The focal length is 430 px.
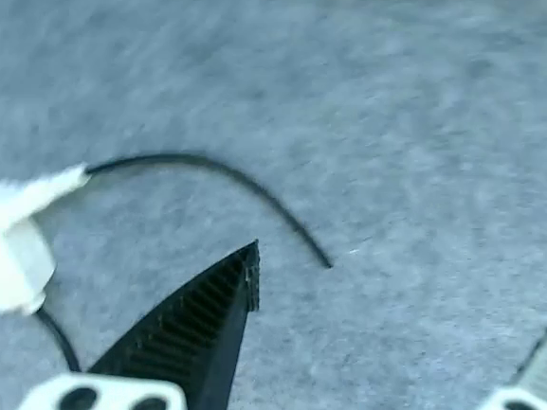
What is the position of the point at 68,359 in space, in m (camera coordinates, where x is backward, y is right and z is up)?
(-0.228, -0.107, -0.081)

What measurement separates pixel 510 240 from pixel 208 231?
139 millimetres

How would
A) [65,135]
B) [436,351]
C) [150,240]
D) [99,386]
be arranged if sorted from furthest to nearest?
[436,351] > [150,240] > [65,135] > [99,386]

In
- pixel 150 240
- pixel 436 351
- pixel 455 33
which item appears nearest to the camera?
pixel 455 33

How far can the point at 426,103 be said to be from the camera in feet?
0.558

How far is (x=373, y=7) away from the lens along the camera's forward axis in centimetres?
15.6

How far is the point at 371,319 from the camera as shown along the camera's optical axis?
0.712ft

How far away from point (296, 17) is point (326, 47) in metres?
0.016

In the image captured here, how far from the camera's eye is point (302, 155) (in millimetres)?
181

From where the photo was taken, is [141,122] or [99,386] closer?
[99,386]

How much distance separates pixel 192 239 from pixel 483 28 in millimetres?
148

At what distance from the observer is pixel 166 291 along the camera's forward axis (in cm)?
21.3

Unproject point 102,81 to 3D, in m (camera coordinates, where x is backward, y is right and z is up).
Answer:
(-0.171, -0.067, 0.049)

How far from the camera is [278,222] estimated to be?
19.5 cm

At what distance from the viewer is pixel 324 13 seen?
0.158 m

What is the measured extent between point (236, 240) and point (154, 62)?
0.085 metres

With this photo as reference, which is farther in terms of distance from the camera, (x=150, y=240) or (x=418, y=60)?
(x=150, y=240)

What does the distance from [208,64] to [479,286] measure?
0.161m

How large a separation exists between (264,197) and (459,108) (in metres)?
0.088

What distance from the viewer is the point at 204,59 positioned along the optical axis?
0.545ft

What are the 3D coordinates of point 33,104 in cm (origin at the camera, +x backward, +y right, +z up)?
(-17.6, -9.7, 4.1)

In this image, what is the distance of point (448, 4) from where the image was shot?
155 mm
